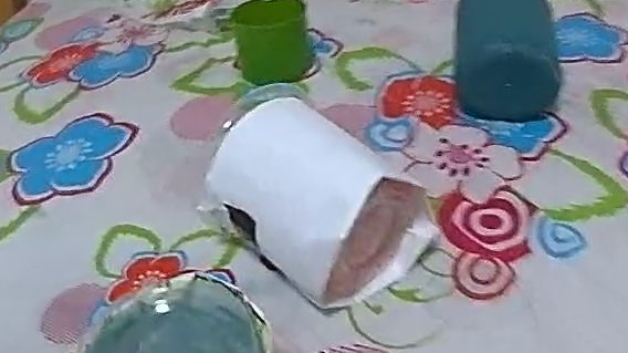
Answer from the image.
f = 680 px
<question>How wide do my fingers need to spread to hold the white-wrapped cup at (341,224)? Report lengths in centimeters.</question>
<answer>About 6.2cm</answer>
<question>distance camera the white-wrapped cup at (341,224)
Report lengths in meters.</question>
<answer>About 0.254m</answer>
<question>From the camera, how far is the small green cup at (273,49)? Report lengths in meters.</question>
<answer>About 0.439m</answer>
